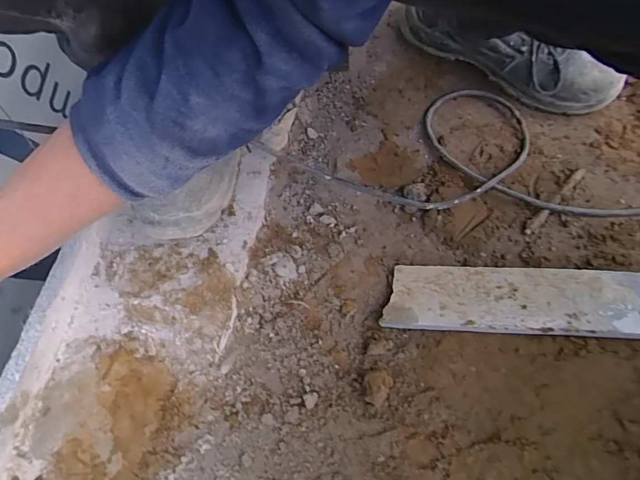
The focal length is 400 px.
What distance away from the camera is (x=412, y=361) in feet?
1.41

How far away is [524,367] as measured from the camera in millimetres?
417

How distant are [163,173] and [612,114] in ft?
2.04

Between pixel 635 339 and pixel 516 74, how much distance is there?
350mm

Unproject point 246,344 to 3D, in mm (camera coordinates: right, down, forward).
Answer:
(-73, 104, 395)

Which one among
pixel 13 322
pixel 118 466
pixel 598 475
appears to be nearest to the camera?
pixel 118 466

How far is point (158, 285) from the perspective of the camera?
394mm

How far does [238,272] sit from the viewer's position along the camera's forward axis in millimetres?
406

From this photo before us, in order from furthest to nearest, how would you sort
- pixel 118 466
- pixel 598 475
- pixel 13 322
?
pixel 13 322
pixel 598 475
pixel 118 466

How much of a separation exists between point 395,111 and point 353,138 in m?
0.08

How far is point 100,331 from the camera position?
0.38 m

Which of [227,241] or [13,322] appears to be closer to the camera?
[227,241]

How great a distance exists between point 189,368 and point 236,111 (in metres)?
0.25

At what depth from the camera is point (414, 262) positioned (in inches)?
18.41

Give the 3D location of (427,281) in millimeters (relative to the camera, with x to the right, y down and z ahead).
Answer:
(117, 46, 446)

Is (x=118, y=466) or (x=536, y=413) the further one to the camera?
(x=536, y=413)

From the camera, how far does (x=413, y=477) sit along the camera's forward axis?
373mm

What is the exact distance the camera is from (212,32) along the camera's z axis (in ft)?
0.64

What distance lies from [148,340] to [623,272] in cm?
48.7

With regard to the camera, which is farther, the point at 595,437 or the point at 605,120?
the point at 605,120

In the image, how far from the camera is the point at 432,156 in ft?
1.78

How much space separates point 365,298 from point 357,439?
0.14 metres

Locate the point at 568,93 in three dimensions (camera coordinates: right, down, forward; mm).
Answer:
(333, -198, 558)
